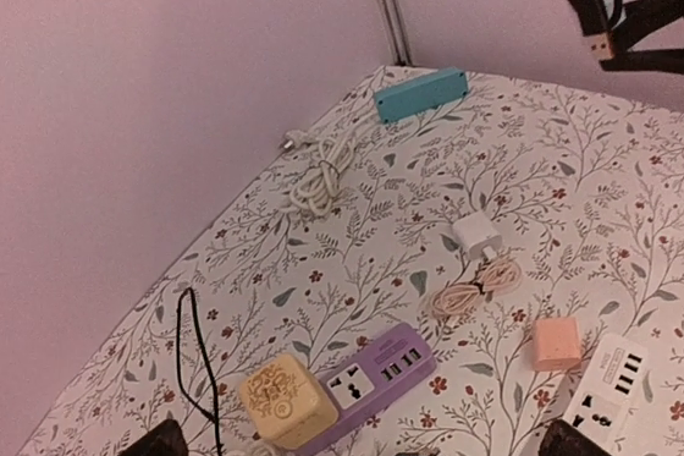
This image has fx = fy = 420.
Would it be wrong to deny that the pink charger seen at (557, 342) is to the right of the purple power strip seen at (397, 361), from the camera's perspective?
yes
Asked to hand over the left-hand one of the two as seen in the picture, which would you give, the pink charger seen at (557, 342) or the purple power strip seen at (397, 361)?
the purple power strip
